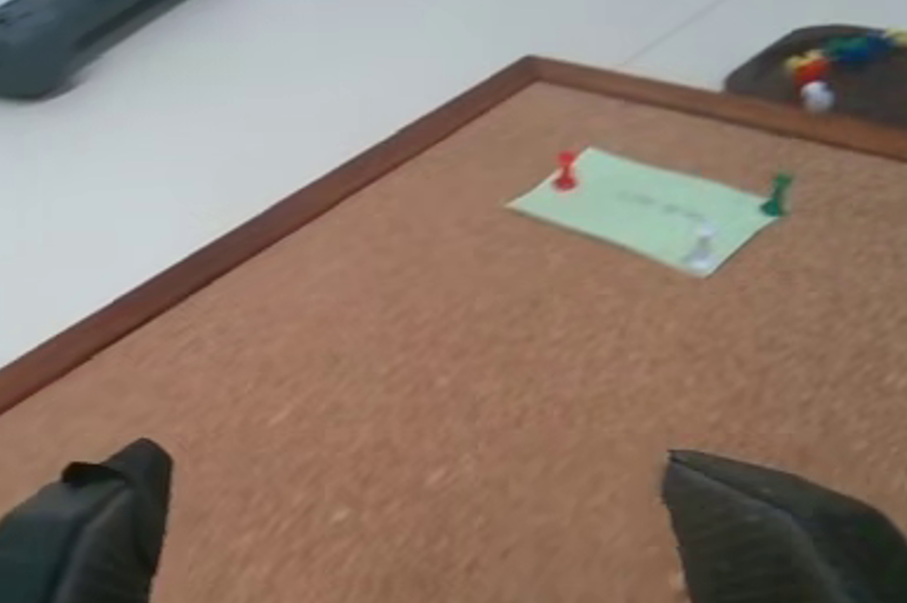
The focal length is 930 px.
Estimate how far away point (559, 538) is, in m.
0.209
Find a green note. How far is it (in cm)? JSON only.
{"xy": [686, 224], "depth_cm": 29.6}
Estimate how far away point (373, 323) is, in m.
0.280
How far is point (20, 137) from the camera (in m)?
0.463
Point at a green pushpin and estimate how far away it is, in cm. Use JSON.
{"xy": [780, 182], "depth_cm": 29.2}
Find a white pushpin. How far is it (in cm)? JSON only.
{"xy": [818, 100], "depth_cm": 34.3}
